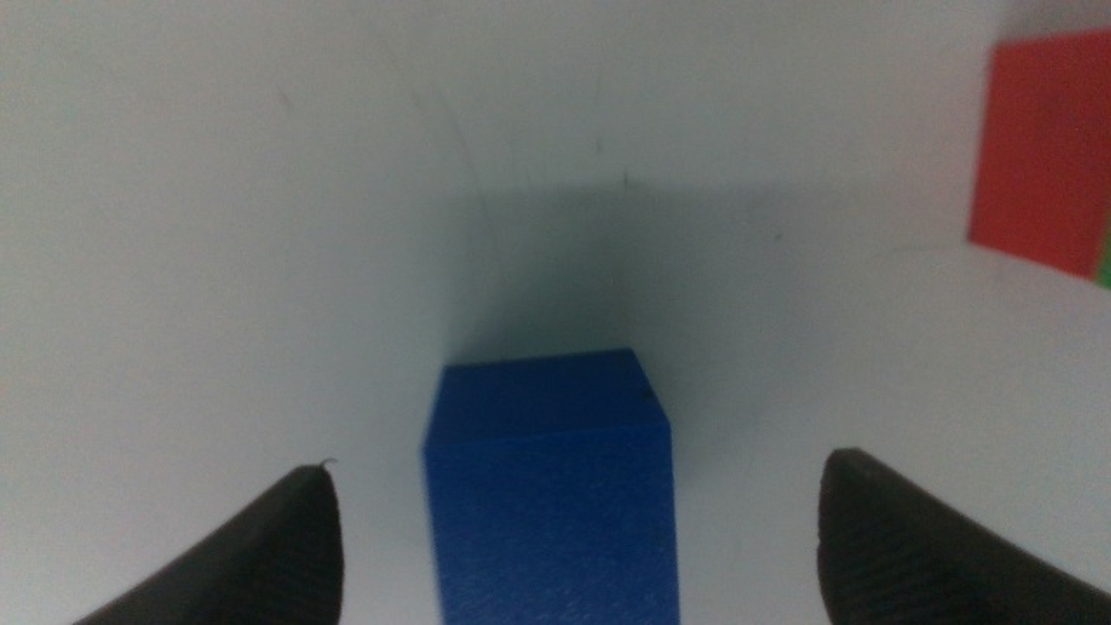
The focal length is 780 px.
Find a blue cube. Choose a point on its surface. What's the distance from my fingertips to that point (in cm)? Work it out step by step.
Where the fingertips would meet: at (588, 505), depth ~ 11.9 cm
Blue cube: at (549, 433), depth ~ 14.7 cm
Ahead = object depth - fingertip depth = 14.7 - 11.9 = 2.8 cm
Right of the fingertips ~ -0.7 cm
Down from the fingertips ~ -0.7 cm
Distance = sqrt(ahead**2 + right**2 + down**2) = sqrt(2.8**2 + (-0.7)**2 + (-0.7)**2) = 3.0 cm
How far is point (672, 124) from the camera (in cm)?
18.3
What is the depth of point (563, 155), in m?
0.183
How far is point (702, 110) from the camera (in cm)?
18.2
